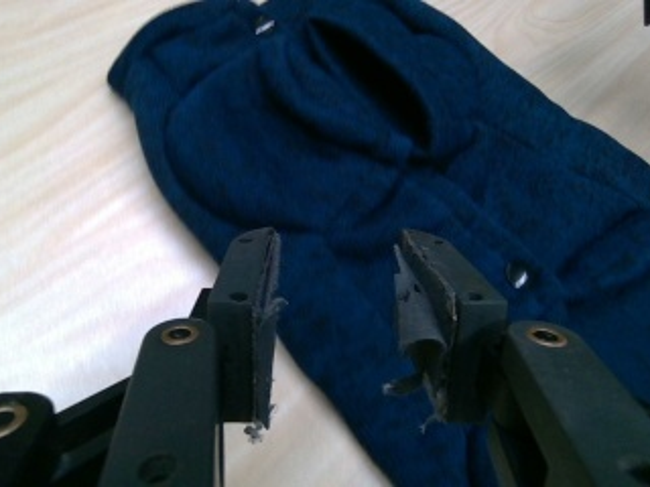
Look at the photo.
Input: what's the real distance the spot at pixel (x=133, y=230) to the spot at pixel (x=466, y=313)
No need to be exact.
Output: 15 centimetres
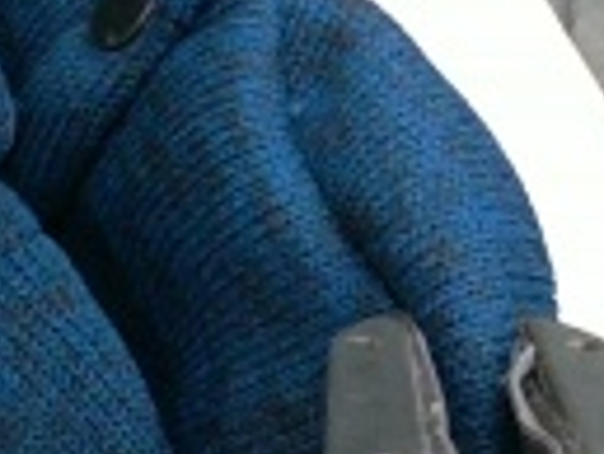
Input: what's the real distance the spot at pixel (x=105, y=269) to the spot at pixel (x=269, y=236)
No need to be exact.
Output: 2 centimetres
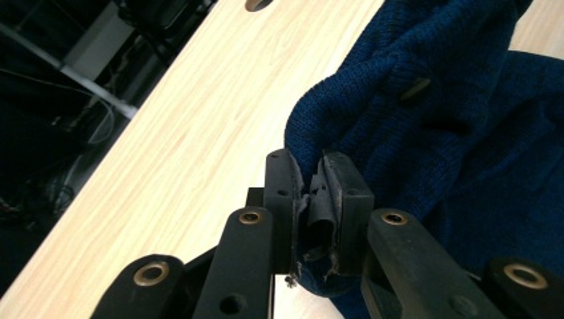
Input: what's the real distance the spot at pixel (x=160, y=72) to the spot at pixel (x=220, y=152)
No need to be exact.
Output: 157 centimetres
